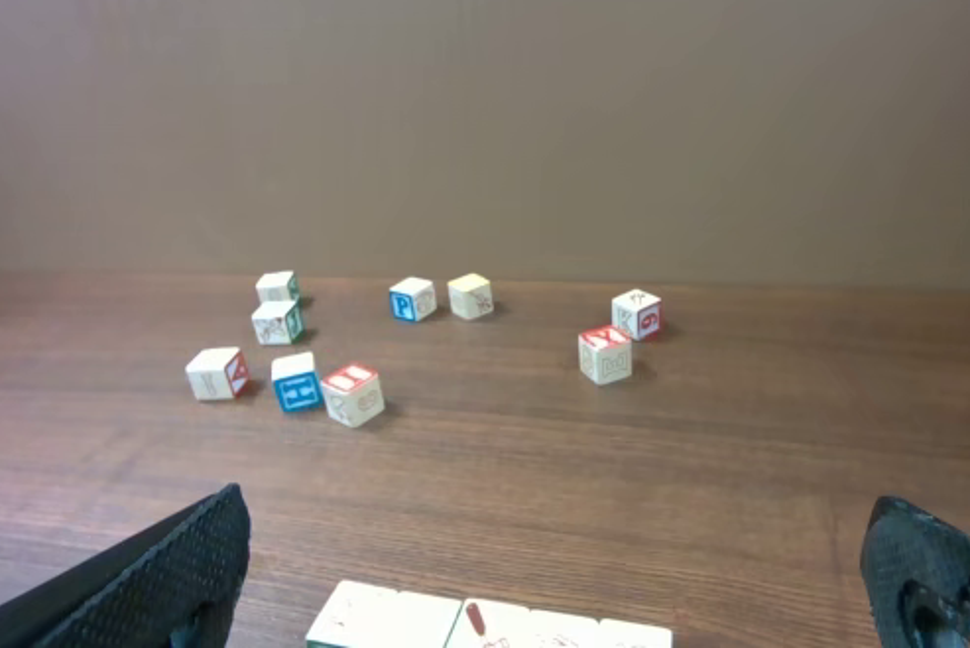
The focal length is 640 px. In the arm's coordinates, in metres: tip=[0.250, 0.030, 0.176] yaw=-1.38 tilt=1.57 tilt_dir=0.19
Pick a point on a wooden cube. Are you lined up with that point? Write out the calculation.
Wooden cube: pixel (351, 385)
Spot straight below the gripper: below the picture
Error right in the picture ≈ -0.154 m
Error up in the picture ≈ 0.301 m
Picture right, in the arm's axes = (cos(yaw), sin(yaw)) = (cos(-1.38), sin(-1.38)) = (0.190, -0.982)
Picture up, in the arm's axes = (-sin(yaw), cos(yaw)) = (0.982, 0.190)
Move = error right · picture right + error up · picture up = -0.154 · (0.190, -0.982) + 0.301 · (0.982, 0.190) = (0.266, 0.208) m
New position = tip + move = (0.250, 0.030) + (0.266, 0.208) = (0.516, 0.238) m
Distance to move = √(0.266² + 0.208²) = 0.338 m
Lined up (within 0.02 m)? 0.338 ≥ 0.02, so no
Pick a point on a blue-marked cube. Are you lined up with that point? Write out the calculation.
Blue-marked cube: pixel (294, 371)
Spot straight below the gripper: below the picture
Error right in the picture ≈ -0.203 m
Error up in the picture ≈ 0.323 m
Picture right, in the arm's axes = (cos(yaw), sin(yaw)) = (cos(-1.38), sin(-1.38)) = (0.190, -0.982)
Picture up, in the arm's axes = (-sin(yaw), cos(yaw)) = (0.982, 0.190)
Move = error right · picture right + error up · picture up = -0.203 · (0.190, -0.982) + 0.323 · (0.982, 0.190) = (0.279, 0.261) m
New position = tip + move = (0.250, 0.030) + (0.279, 0.261) = (0.529, 0.291) m
Distance to move = √(0.279² + 0.261²) = 0.382 m
Lined up (within 0.02 m)? 0.382 ≥ 0.02, so no
